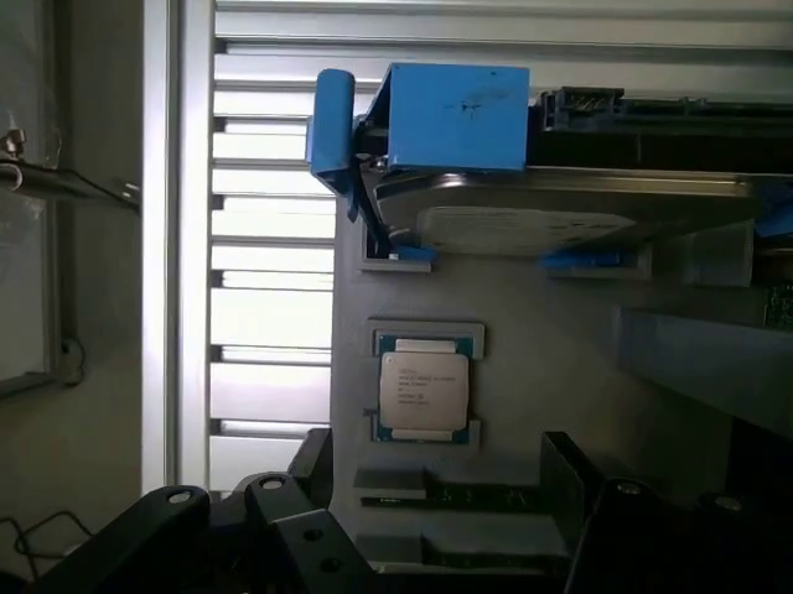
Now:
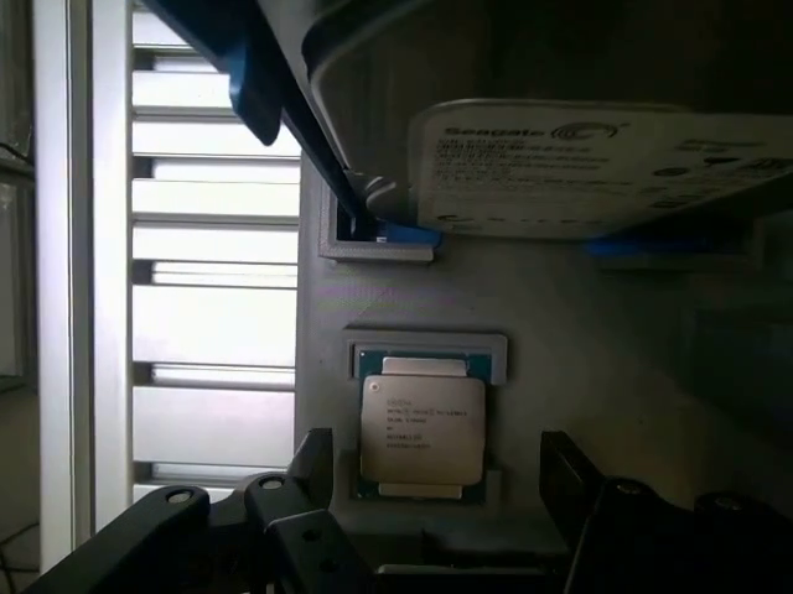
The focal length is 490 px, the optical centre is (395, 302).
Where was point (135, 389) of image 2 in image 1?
[212, 365]
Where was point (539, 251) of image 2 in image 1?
[507, 264]
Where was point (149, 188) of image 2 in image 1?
[224, 217]
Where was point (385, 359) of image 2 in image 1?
[398, 341]
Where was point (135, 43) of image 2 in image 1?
[215, 113]
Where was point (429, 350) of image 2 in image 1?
[428, 334]
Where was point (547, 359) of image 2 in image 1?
[513, 341]
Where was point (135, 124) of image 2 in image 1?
[214, 171]
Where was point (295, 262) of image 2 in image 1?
[331, 272]
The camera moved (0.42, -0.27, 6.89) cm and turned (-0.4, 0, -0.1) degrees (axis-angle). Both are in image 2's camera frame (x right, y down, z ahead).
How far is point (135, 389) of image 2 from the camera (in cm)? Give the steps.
Same point in image 1: (212, 365)
Lens distortion: small
Corrected for the turn = (212, 365) rotated by (0.4, 0, 0.1) degrees = (212, 361)
Disparity in x = 212 - 135 = 77 px
Pixels from centre = 212 - 395 = -183 px
Depth = (focal length × move right - pixels from centre × move ahead) / disparity = (490 × 0.42 - (-183) × 6.89) / 77 = (205.8 - (-1260.87)) / 77 = 1466.67 / 77 = 19.0 cm
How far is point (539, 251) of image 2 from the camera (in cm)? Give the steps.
Same point in image 1: (507, 264)
Lens distortion: small
Corrected for the turn = (507, 264) rotated by (0.4, 0, 0.1) degrees = (507, 261)
Disparity in x = 507 - 539 = -32 px
Pixels from centre = 507 - 395 = 112 px
Depth = (focal length × move right - pixels from centre × move ahead) / disparity = (490 × 0.42 - 112 × 6.89) / (-32) = (205.8 - 771.68) / (-32) = -565.88 / (-32) = 17.7 cm
